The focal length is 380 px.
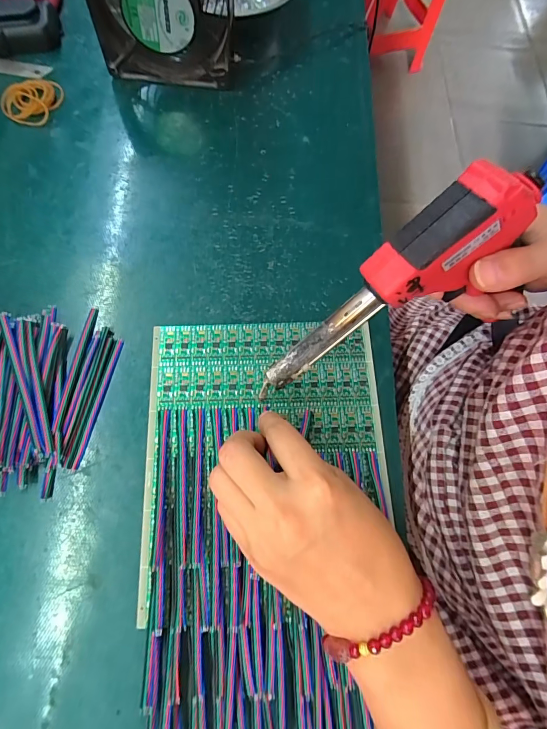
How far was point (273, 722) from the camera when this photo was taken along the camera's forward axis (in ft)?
0.74

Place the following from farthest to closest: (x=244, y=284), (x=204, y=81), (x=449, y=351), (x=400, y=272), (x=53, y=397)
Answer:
(x=449, y=351), (x=204, y=81), (x=244, y=284), (x=53, y=397), (x=400, y=272)

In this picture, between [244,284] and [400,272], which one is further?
[244,284]

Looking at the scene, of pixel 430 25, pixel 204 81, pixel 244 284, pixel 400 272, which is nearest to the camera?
pixel 400 272

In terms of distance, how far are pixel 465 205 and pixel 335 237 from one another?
145 millimetres

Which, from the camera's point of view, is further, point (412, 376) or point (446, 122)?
point (446, 122)

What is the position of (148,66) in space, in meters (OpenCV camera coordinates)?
(-0.122, -0.291, 0.336)

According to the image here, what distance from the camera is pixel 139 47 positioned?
0.32 meters

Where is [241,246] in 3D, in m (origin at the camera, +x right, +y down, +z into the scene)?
(-0.028, -0.101, 0.311)

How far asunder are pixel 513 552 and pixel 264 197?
0.32 meters

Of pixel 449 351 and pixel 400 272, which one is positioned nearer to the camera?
pixel 400 272

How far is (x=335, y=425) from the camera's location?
27.9 cm

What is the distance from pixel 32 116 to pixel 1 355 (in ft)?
0.78

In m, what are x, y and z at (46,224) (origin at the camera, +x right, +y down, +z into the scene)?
(-0.192, -0.119, 0.296)

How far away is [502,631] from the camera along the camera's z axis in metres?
0.28

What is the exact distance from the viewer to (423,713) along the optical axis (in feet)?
0.64

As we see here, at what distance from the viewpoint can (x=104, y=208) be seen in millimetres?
305

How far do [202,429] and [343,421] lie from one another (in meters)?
0.10

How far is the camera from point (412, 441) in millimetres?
362

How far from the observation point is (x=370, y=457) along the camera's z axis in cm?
27.7

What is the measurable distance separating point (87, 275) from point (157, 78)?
218 millimetres

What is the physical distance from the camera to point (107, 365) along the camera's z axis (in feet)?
0.90
